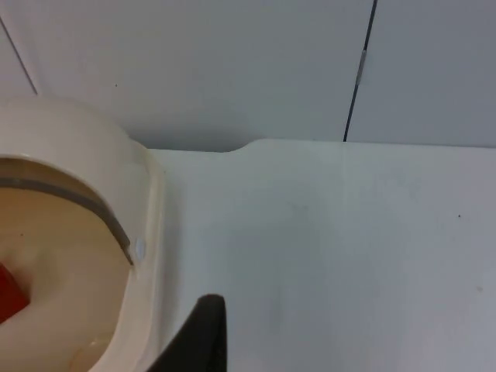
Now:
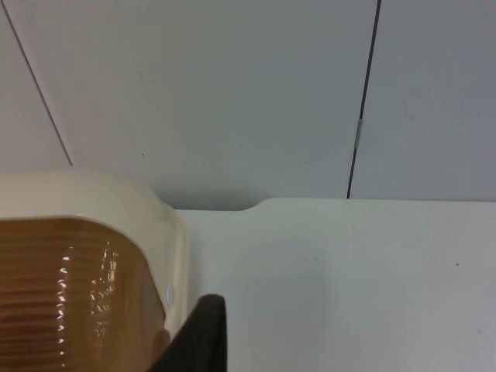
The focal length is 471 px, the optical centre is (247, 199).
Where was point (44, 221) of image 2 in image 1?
out of view
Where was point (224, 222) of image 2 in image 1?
[208, 164]
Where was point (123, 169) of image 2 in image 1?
[95, 101]
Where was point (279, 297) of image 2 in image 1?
[265, 247]
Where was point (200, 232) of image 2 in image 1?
[181, 174]
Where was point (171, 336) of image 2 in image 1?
[141, 294]
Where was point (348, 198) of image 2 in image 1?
[344, 140]
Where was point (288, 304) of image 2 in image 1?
[275, 255]
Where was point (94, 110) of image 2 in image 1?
[58, 31]
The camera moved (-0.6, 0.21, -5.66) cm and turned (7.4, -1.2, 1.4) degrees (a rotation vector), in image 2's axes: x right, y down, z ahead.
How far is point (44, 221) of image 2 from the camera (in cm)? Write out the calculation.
Same point in image 1: out of view, so can't triangulate
Estimated depth ≈ 34.1 cm
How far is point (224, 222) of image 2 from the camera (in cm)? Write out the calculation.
Same point in image 1: (208, 164)
Lens distortion: small
Without the rotation = (208, 164) rotated by (-7.4, 1.2, -1.4) degrees = (218, 226)
Parallax in x = 218 − 224 = -6 px, too small to triangulate
Estimated depth ≈ 67.7 cm
